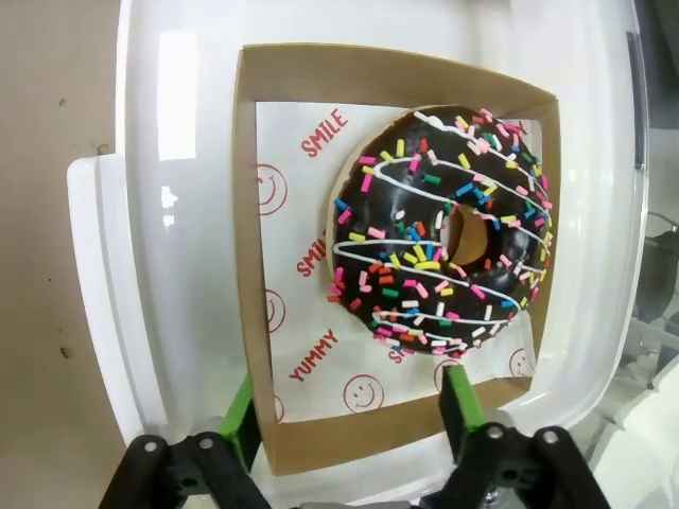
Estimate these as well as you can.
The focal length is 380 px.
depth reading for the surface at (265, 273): 13 centimetres
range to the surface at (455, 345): 13 centimetres
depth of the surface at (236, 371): 14 centimetres
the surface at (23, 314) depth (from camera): 11 centimetres
